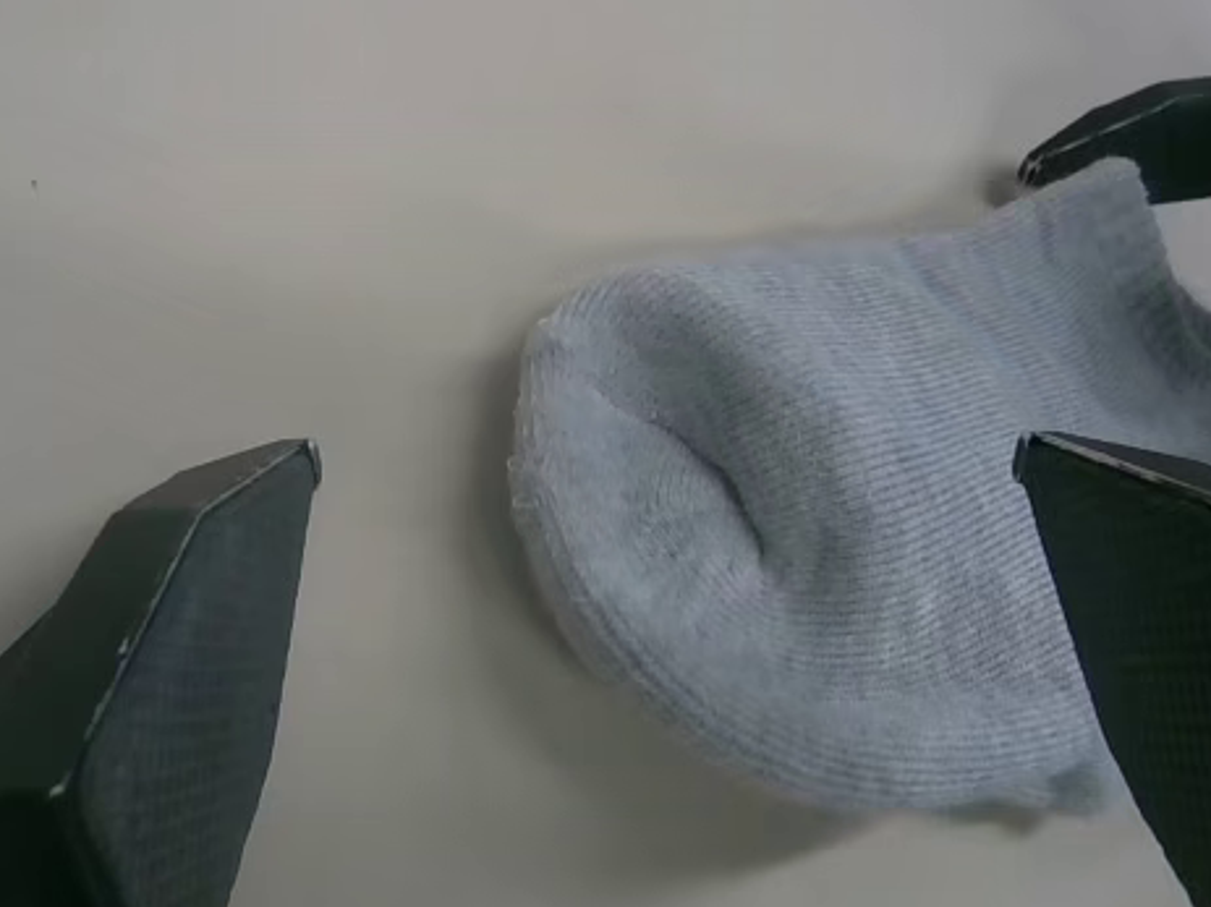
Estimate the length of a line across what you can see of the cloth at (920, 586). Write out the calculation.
Real size ≈ 7.9 cm
Edge pixels: (841, 240), (971, 803)
Size in pixels = √((971 - 841)² + (803 - 240)²) = 578 px
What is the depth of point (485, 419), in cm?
12.9
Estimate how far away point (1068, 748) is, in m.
0.13
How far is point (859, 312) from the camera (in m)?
0.14
